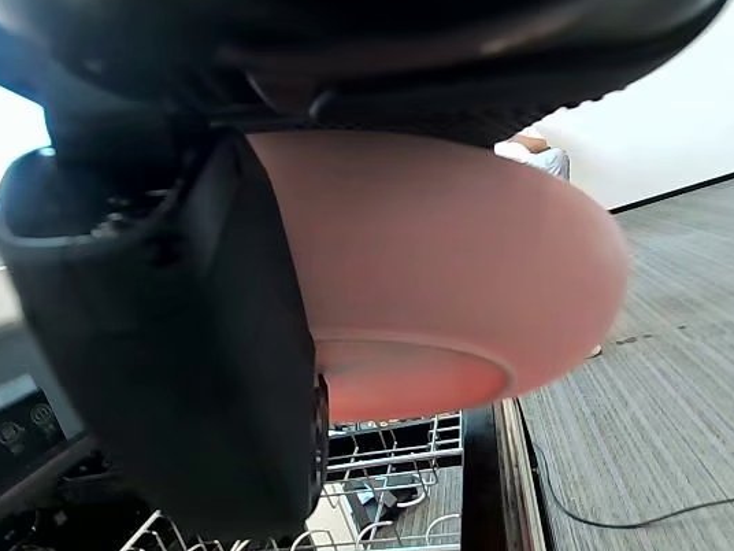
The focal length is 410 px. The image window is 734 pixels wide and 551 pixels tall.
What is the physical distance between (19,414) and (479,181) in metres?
0.390

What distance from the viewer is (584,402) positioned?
45.10 inches

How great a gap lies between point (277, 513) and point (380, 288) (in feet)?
0.137

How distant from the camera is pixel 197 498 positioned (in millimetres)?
62

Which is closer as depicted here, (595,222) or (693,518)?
(595,222)

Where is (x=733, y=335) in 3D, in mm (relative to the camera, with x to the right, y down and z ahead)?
(1061, 172, 1186)

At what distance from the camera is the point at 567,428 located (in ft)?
3.503

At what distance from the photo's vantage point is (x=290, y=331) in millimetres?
70

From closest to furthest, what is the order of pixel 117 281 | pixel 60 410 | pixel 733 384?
pixel 117 281 → pixel 60 410 → pixel 733 384

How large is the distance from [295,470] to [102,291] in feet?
0.134

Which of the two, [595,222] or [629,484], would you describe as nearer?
[595,222]

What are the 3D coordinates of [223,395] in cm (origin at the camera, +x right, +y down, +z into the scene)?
(-1.9, 1.5, 5.4)

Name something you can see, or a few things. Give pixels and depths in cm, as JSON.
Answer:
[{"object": "bowl", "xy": [445, 283], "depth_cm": 8.6}]

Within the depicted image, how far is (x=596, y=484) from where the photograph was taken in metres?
0.873

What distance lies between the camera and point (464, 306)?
8.8 centimetres

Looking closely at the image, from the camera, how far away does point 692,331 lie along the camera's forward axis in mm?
1285

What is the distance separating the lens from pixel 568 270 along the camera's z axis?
94 millimetres

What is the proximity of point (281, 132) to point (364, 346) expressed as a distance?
0.149 feet
